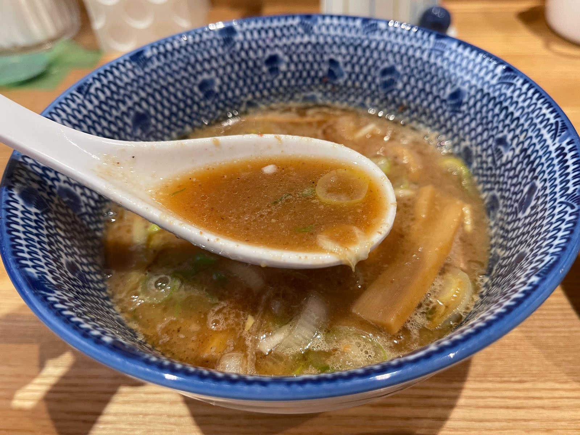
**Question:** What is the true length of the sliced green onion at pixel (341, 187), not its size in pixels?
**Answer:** Around 1.6 centimeters long.

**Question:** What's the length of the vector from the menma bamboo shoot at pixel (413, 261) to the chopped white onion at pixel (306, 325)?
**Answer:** 4.0 centimeters

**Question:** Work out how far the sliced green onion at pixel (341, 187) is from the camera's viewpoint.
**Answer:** I'd estimate 16.8 centimeters.

